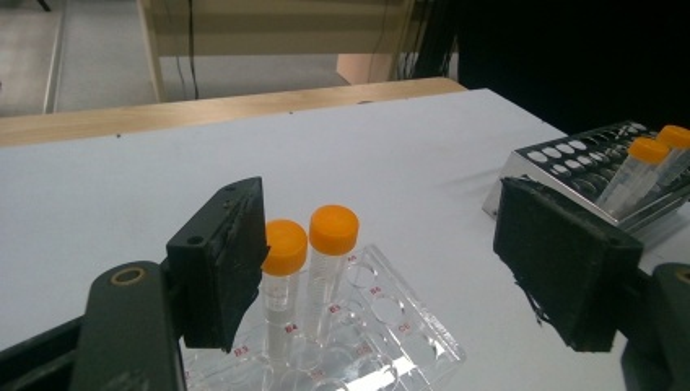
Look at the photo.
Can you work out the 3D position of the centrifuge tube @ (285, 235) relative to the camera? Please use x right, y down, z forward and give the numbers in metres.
-0.023, 0.016, 0.139
